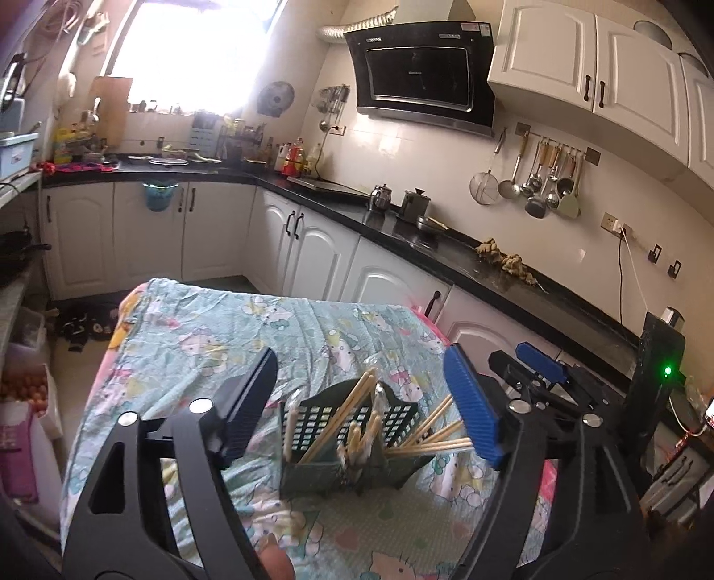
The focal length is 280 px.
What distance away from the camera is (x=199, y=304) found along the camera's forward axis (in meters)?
0.543

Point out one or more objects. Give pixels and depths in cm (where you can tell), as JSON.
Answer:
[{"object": "dark green slotted utensil holder", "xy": [345, 439]}, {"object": "black counter", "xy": [445, 255]}, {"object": "wall", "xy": [550, 239], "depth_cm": 100.0}, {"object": "cloth-covered table", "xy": [201, 339], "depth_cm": 45.5}, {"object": "range hood", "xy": [419, 80], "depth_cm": 111.1}]

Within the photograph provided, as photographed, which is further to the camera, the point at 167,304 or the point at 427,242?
the point at 427,242

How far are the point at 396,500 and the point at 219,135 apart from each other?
2086mm

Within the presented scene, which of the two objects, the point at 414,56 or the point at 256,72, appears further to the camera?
the point at 256,72

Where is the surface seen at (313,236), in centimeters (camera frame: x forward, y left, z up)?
(118.5, 18.9, 21.0)

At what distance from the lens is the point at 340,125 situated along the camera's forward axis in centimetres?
172.0

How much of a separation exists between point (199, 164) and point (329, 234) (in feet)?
3.224

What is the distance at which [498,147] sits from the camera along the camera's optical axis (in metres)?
1.078

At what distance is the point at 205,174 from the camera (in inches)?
46.73

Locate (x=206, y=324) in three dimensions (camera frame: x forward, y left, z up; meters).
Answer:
(0.497, 0.304, -0.081)

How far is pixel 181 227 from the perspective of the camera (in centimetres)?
121.6

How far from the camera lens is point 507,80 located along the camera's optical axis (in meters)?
0.733

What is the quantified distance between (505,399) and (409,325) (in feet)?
2.201

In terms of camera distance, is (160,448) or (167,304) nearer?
(160,448)

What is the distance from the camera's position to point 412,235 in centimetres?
102.6

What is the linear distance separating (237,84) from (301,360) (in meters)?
1.997

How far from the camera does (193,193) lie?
1.180 meters
